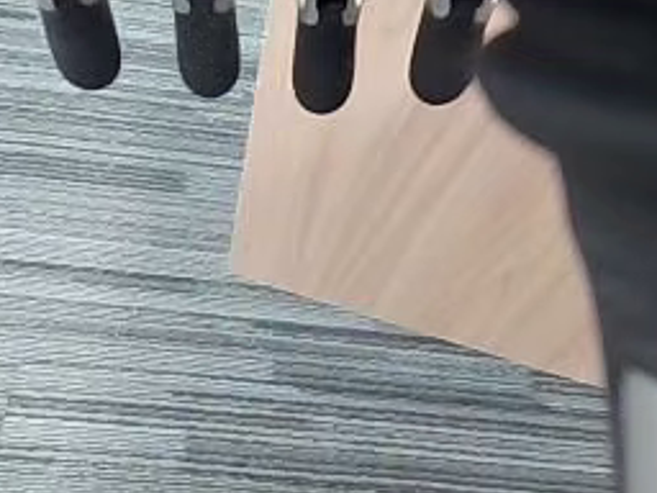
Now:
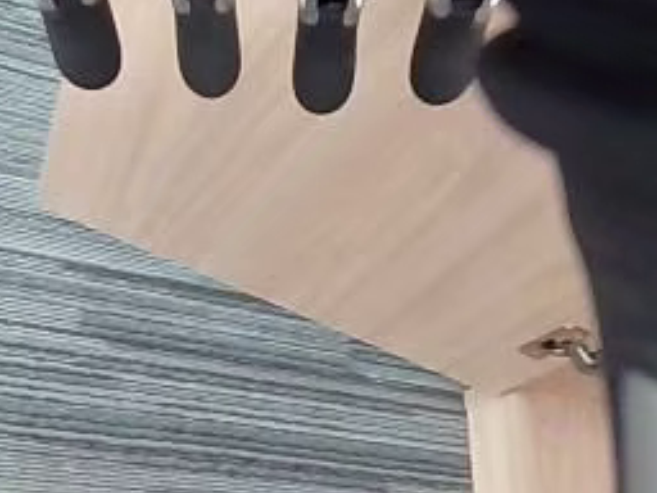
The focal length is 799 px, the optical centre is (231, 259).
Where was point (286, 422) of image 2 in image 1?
[475, 454]
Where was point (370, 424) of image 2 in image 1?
[561, 453]
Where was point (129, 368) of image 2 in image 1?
[322, 411]
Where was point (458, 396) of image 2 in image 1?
hidden
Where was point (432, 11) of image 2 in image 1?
on the gripper
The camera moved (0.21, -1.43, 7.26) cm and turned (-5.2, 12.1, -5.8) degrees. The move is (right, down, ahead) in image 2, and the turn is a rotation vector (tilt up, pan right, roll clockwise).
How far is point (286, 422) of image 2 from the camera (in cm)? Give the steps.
In image 1: (475, 454)
Lens distortion: small
Without the rotation = (475, 454) rotated by (5.2, -12.1, 5.8) degrees = (281, 387)
Shift in y = 387 - 422 = -35 px
Pixels from centre = 387 - 259 = 128 px
Depth = (focal length * move down - pixels from centre * move ahead) / shift = (799 * (-1.43) - 128 * 7.26) / (-35) = (-1142.57 - 929.28) / (-35) = -2071.85 / (-35) = 59.2 cm
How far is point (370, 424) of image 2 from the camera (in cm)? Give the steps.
In image 1: (561, 453)
Lens distortion: small
Without the rotation = (561, 453) rotated by (5.2, -12.1, 5.8) degrees = (357, 390)
Shift in y = 390 - 424 = -34 px
Pixels from centre = 390 - 259 = 131 px
Depth = (focal length * move down - pixels from centre * move ahead) / shift = (799 * (-1.43) - 131 * 7.26) / (-34) = (-1142.57 - 951.06) / (-34) = -2093.63 / (-34) = 61.6 cm
